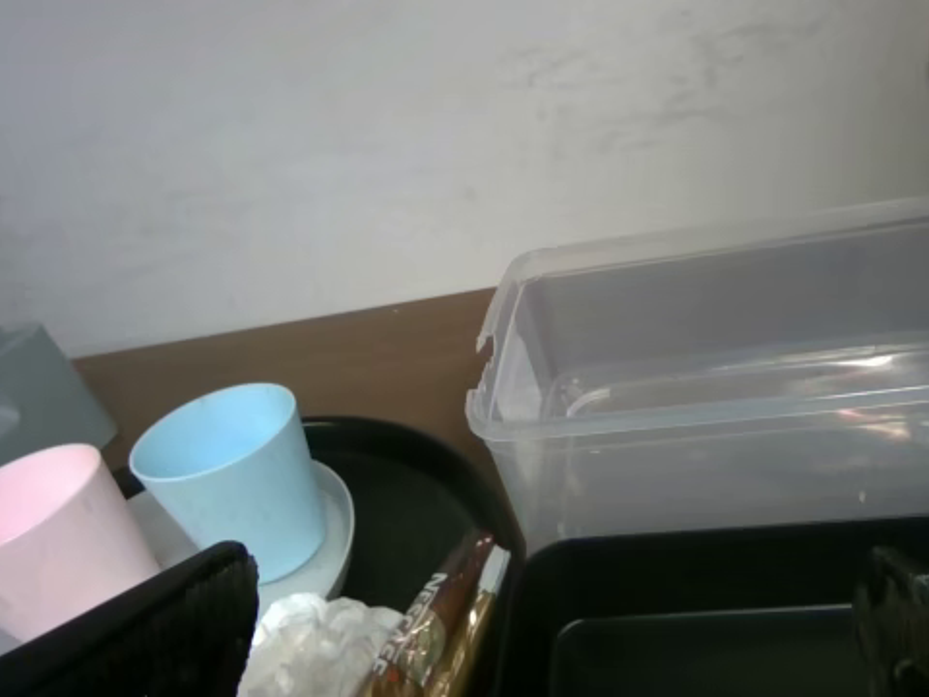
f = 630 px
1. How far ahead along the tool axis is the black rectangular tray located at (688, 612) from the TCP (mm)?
About 129 mm
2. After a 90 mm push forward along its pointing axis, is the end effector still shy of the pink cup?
Yes
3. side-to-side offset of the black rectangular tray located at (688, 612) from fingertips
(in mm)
59 mm to the right
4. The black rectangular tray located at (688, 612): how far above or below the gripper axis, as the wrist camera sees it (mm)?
147 mm down
